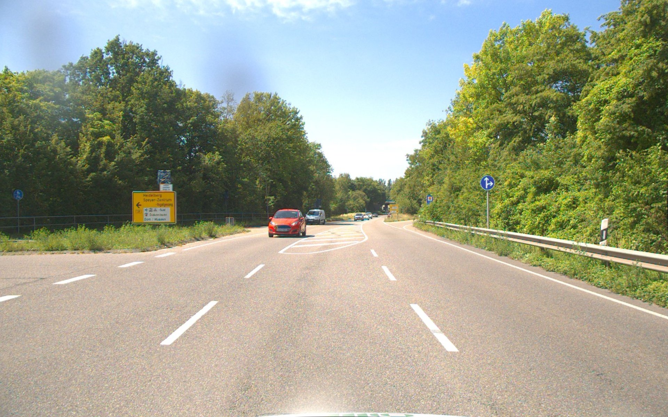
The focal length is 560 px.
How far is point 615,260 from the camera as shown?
11.2 meters

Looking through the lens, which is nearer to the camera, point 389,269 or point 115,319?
point 115,319

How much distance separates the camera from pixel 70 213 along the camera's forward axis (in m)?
38.2

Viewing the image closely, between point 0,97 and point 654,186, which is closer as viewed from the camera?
point 654,186

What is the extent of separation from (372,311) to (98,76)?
150ft

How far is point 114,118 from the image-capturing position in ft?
145

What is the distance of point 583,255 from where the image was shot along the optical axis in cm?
1253

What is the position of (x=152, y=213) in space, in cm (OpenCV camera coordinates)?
(-845, 34, 2545)

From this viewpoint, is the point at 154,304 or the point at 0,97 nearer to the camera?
the point at 154,304

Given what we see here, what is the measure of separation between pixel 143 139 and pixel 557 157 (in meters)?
33.5

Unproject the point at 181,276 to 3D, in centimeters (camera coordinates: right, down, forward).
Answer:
(-344, 148, 1221)

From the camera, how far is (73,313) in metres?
7.88

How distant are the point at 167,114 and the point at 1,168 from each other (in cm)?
1878

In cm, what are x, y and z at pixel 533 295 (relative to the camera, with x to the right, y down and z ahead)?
(341, 152, 991)

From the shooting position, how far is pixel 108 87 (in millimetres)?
48985

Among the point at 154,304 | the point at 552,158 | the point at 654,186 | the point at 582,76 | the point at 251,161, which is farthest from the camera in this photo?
the point at 251,161

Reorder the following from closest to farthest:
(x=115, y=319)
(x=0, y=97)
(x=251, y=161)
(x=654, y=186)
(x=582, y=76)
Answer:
(x=115, y=319) < (x=654, y=186) < (x=582, y=76) < (x=0, y=97) < (x=251, y=161)

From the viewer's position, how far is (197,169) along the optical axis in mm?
53174

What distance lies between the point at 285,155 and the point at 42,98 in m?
35.6

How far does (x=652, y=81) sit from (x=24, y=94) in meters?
39.4

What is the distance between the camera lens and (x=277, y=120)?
2808 inches

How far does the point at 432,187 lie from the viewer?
57.2 meters

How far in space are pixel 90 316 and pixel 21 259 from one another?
11406 mm
